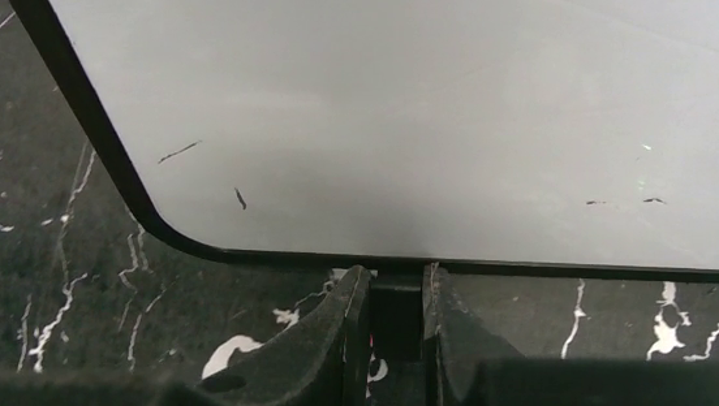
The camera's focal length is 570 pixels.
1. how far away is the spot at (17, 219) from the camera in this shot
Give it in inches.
Looks like 7.3 inches.
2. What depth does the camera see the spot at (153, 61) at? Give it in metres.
The depth is 0.102 metres.
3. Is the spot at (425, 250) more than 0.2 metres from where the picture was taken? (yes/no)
No.
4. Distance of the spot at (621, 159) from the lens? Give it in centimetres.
Somewhere near 10.9 centimetres.
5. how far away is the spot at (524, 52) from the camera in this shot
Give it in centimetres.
About 9.2 centimetres from the camera.
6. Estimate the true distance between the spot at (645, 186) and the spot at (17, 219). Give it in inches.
Around 7.1 inches, point to point.
